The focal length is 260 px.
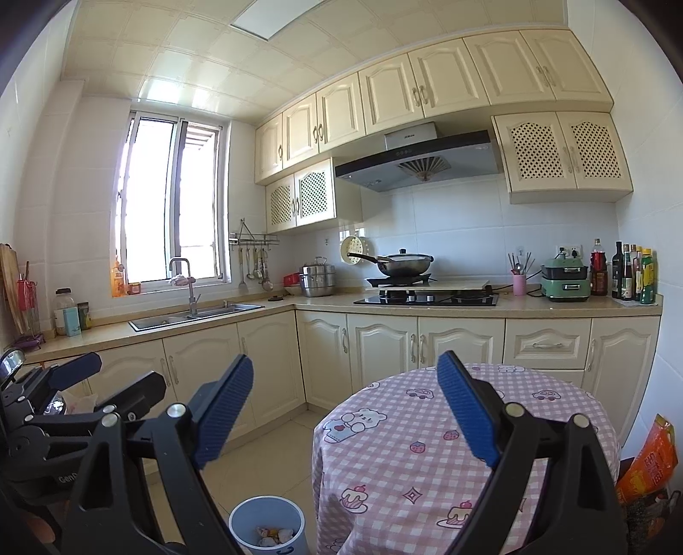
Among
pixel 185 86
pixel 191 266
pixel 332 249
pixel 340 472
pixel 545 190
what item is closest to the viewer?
pixel 340 472

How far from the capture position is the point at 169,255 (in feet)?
5.141

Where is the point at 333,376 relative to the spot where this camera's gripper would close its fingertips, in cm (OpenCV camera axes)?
(-6.9, 51.7, 141.3)

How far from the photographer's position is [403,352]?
4.064 ft

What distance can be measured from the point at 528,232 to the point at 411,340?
0.981 meters

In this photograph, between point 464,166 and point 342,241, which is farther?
point 342,241

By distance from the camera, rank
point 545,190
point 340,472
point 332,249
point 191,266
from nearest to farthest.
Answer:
point 340,472, point 545,190, point 191,266, point 332,249

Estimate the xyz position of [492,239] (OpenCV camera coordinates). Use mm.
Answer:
(913, -285, 1425)

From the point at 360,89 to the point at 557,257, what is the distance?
159.1cm

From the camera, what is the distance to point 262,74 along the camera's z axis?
1303 millimetres

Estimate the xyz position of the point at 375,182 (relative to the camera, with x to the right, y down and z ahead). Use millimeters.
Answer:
(208, -678, 1634)

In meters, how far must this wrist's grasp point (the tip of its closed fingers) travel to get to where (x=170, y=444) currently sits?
0.092

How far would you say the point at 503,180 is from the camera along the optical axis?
132.7 centimetres

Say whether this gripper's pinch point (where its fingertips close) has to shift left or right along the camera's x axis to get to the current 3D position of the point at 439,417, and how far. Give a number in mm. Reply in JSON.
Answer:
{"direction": "right", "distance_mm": 185}

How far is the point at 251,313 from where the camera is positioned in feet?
4.570

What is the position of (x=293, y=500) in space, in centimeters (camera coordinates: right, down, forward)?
(-22.6, 96.4, 87.6)

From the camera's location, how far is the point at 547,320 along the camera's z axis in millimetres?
823

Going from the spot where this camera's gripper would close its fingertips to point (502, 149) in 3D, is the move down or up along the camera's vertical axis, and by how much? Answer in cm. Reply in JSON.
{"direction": "up", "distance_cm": 74.0}

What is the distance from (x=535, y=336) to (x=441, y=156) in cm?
96.5

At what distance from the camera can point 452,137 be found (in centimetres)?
103.3

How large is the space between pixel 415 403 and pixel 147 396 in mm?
526

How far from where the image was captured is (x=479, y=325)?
100.8 centimetres

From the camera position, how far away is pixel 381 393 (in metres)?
0.576

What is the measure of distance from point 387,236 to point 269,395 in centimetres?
134.7

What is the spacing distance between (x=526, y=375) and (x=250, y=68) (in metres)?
2.101

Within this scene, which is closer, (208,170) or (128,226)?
(128,226)

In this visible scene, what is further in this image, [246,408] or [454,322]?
[246,408]
